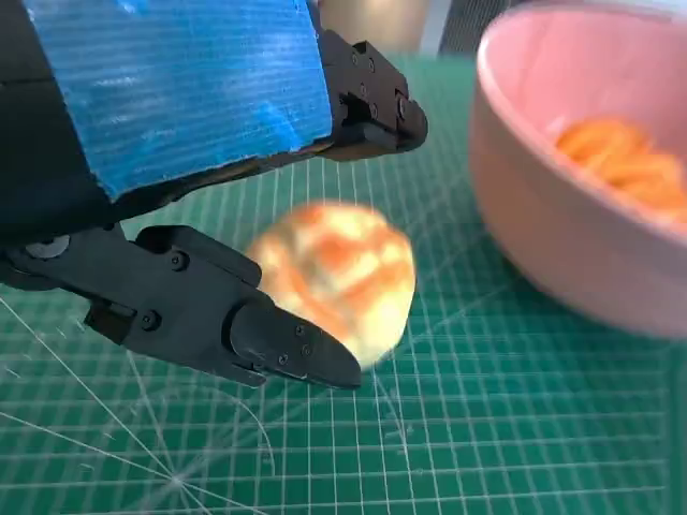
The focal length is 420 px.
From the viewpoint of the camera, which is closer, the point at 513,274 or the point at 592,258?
the point at 592,258

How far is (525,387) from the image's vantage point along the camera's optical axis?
18.9 cm

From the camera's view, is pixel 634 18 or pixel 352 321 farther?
pixel 634 18

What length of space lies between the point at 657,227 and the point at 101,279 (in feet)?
0.479

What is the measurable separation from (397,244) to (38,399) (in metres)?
0.156

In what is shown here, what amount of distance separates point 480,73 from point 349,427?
15.1cm

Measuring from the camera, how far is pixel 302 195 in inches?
9.84

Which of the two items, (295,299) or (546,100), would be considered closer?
(295,299)

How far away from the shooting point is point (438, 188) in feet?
0.877

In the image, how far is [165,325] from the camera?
0.079 m

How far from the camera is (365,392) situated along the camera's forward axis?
180 millimetres

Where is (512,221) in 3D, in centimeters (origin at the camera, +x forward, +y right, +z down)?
(17.7, 7.2, -1.6)

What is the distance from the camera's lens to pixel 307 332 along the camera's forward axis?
4.08 inches

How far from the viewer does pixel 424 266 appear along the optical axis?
8.92 inches

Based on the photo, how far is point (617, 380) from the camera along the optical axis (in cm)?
19.7

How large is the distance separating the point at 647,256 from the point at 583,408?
0.282ft

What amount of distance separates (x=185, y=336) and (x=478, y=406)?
143mm

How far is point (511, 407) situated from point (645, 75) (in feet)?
0.650

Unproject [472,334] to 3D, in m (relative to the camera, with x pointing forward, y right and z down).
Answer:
(0.204, 0.063, 0.036)

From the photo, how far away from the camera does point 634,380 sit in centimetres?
19.8

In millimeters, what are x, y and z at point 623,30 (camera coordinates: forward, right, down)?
(222, 150, -123)
